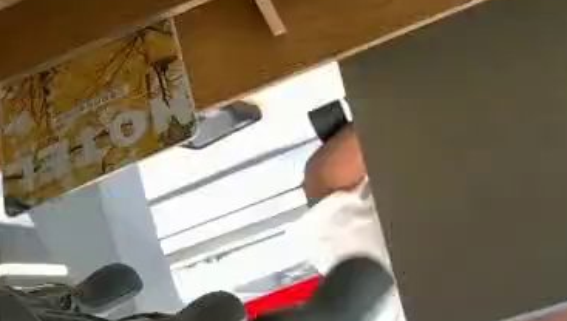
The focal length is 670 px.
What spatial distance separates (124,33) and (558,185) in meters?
0.180

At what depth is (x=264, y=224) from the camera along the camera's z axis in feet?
12.338

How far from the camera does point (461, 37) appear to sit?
328 millimetres

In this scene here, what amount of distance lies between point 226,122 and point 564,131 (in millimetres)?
348

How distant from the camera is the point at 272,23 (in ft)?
0.595

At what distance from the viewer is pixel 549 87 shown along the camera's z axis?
11.55 inches

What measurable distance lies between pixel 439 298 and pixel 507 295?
0.024 m

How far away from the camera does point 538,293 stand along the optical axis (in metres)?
0.251

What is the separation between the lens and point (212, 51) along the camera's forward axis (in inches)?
7.63

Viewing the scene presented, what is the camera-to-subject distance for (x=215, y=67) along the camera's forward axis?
0.632 feet

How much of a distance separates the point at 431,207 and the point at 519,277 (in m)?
0.046

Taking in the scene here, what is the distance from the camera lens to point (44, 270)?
10.117 feet

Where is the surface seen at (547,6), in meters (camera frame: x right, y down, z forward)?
(0.118, -0.070, 0.316)

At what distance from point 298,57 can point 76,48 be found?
0.200 ft

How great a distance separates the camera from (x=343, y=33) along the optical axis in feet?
0.612

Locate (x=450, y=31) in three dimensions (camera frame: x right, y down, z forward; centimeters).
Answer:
(7.9, -6.3, 33.4)

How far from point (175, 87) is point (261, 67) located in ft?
0.100

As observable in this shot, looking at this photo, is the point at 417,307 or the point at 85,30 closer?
the point at 85,30

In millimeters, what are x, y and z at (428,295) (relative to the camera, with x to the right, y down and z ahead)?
(55, 52, 267)
